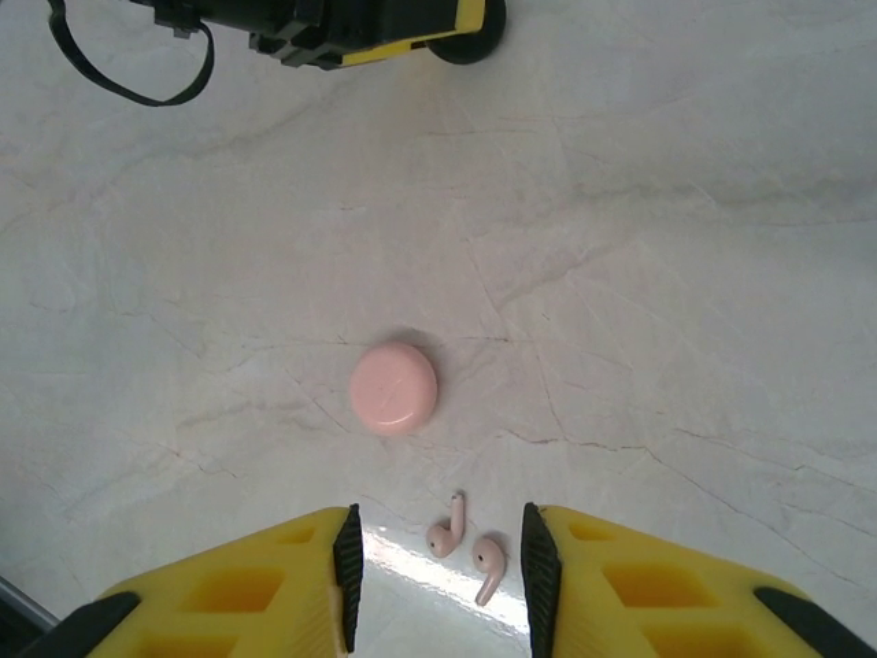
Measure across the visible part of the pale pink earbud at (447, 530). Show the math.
Physical size ≈ 2.7 cm
Endpoints: (432, 552), (463, 509)
Size in pixels = √((463 - 432)² + (552 - 509)²) = 53 px
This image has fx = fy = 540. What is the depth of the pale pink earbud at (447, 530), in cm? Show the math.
Depth = focal length × physical size / size in pixels = 540 × 2.7 / 53 = 27.5 cm
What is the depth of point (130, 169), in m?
0.402
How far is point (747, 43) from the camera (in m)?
0.244
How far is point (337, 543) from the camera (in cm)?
7.7
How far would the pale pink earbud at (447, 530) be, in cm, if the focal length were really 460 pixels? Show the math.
Depth = focal length × physical size / size in pixels = 460 × 2.7 / 53 = 23.4 cm
